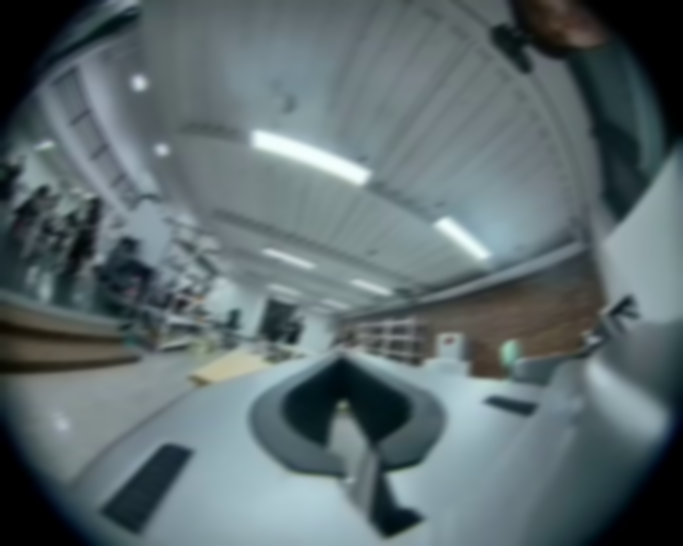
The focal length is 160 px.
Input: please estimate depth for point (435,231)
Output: Measured from the camera, point (435,231) is 2.2 m away.
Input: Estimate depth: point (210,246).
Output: Point (210,246) appears at a camera distance of 6.3 m.
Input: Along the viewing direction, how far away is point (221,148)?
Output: The distance from the camera to point (221,148) is 1.6 m.
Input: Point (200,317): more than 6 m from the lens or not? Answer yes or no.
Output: no
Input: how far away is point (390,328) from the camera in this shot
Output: From the look of it, point (390,328) is 5.3 m from the camera.
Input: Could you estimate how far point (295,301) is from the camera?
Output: The distance between the lens and point (295,301) is 6.0 m.
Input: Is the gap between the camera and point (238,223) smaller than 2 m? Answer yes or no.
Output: no
